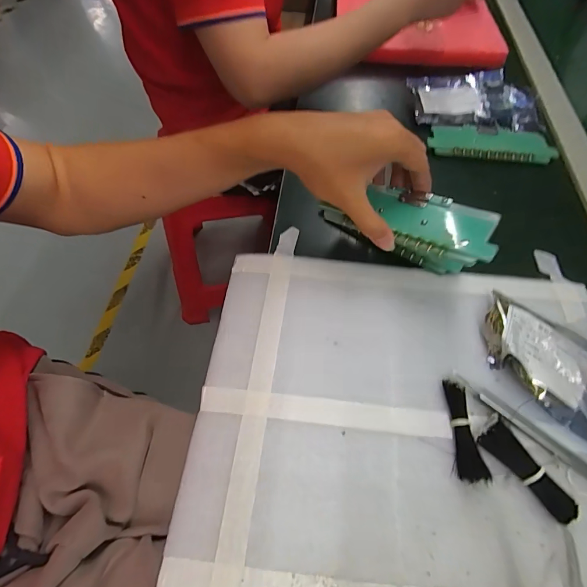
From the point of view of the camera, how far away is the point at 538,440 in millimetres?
262

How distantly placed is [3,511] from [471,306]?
0.450 m

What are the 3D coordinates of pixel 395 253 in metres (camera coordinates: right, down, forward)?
(0.103, -0.041, 0.364)

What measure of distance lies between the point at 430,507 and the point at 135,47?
704 millimetres

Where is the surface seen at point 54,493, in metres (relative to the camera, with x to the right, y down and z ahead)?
(-0.228, 0.191, 0.342)

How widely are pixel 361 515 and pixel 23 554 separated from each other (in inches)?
11.97

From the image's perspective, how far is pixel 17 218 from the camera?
330 mm

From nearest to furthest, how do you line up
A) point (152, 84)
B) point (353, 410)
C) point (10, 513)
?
1. point (353, 410)
2. point (10, 513)
3. point (152, 84)

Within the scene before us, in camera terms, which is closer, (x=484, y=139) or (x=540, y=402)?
(x=540, y=402)

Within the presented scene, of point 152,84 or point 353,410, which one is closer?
point 353,410

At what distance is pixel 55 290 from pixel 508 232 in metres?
1.245

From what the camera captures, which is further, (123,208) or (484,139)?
(484,139)

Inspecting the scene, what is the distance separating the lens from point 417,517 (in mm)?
241

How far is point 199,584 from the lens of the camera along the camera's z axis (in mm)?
223

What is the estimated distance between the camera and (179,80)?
0.594 meters

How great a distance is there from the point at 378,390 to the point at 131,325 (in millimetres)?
1072

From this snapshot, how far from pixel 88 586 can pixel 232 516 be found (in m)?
0.176

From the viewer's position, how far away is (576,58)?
1099 mm

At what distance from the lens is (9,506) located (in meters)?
0.319

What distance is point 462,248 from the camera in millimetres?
280

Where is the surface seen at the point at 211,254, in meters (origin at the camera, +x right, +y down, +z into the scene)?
(-0.315, -0.150, 1.369)

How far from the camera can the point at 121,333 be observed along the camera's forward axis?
3.807ft

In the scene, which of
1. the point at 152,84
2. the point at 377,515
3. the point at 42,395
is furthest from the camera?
the point at 152,84
